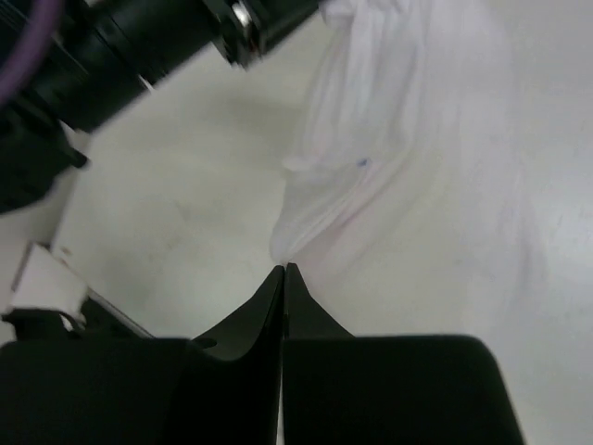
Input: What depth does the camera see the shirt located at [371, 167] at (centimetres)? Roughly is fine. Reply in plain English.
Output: I'd say 35 centimeters.
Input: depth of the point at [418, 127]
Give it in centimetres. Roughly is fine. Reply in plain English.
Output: About 34 centimeters.
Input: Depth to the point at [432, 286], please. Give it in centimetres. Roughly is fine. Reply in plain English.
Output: Roughly 31 centimeters.
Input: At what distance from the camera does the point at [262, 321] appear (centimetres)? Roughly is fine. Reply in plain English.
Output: Estimated at 9 centimeters.
